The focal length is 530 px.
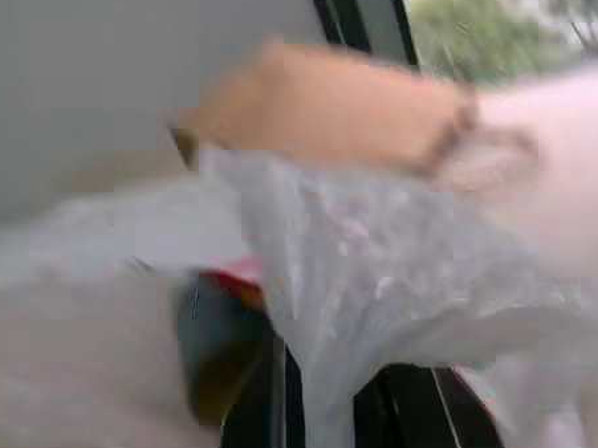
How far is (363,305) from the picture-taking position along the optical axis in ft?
0.234

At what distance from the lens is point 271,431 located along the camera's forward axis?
59 mm

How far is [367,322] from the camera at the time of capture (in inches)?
2.74

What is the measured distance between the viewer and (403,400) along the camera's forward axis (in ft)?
0.210

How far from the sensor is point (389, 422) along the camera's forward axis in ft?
0.209

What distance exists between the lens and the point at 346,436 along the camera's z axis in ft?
0.211

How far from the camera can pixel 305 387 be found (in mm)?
66

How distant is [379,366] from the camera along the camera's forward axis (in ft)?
0.226
